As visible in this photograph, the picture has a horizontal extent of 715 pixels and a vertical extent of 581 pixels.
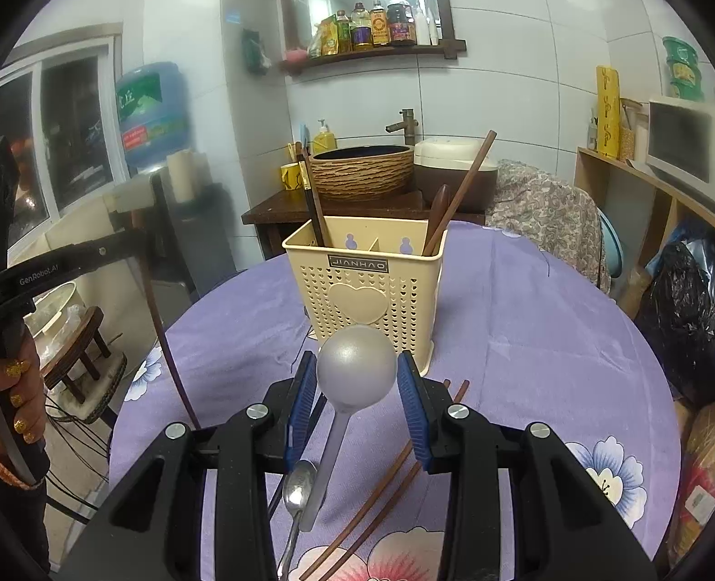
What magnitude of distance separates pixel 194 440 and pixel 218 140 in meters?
1.061

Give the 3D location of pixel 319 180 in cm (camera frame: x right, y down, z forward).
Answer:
(-11.8, -34.4, 82.6)

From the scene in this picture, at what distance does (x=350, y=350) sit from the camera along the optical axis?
0.407 ft

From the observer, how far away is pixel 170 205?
0.748m

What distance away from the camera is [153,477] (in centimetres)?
4.3

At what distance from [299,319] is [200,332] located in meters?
0.168

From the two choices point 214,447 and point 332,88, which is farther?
point 332,88

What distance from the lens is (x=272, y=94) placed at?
3.048 feet

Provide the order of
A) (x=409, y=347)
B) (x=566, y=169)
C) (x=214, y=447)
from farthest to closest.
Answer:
(x=566, y=169), (x=409, y=347), (x=214, y=447)

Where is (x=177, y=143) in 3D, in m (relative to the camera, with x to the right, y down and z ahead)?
(-0.647, -0.525, 0.753)

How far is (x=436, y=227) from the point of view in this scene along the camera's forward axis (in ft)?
0.786

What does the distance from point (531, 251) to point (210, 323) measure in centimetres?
58.8

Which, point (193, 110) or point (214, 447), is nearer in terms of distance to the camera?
point (214, 447)

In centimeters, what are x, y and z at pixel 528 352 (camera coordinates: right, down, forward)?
(21.1, 7.7, 29.5)

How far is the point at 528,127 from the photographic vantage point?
0.840 m

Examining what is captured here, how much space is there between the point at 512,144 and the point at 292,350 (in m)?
1.132

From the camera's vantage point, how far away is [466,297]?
1.294 ft

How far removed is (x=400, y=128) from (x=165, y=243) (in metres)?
0.951

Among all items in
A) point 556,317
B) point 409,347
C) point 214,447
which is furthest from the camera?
point 556,317

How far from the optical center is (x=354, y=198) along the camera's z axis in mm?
829

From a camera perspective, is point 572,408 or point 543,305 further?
point 543,305

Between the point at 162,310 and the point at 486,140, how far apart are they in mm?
1300

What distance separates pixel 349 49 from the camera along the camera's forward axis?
78.9 cm
